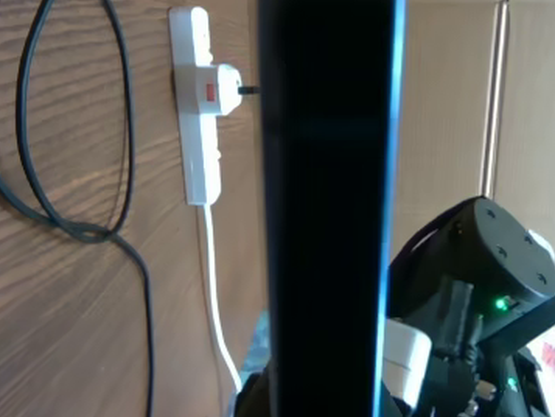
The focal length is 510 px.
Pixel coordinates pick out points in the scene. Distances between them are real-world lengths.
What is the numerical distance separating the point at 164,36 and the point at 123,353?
0.290m

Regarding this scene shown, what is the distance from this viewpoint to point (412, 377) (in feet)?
0.479

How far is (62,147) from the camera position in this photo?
33.0cm

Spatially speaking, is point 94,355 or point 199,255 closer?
point 94,355

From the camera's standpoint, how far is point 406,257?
262 mm

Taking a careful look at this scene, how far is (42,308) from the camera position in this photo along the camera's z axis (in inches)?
12.23

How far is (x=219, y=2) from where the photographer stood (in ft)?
2.289

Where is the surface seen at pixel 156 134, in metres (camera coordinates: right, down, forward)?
(-0.110, -0.068, 0.479)

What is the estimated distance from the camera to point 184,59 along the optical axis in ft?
1.691

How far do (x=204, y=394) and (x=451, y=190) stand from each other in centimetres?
60.1

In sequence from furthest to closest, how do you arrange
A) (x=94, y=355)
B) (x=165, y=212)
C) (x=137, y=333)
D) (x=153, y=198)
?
(x=165, y=212)
(x=153, y=198)
(x=137, y=333)
(x=94, y=355)

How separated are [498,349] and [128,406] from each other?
306 mm

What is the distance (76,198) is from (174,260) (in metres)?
0.199

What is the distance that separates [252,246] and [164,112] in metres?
0.458

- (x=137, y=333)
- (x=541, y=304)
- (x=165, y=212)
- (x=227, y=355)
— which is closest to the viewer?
(x=541, y=304)

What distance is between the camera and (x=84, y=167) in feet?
1.165

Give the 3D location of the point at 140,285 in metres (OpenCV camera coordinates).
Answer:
(-0.116, 0.066, 0.451)

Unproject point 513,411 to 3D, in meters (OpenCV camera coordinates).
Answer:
(0.126, 0.108, 0.258)

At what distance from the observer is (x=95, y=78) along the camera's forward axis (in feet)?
1.207

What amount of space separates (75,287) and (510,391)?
0.275 meters

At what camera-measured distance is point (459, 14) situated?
862mm

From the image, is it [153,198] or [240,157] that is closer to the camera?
[153,198]

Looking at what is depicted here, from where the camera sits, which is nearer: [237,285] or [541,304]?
[541,304]
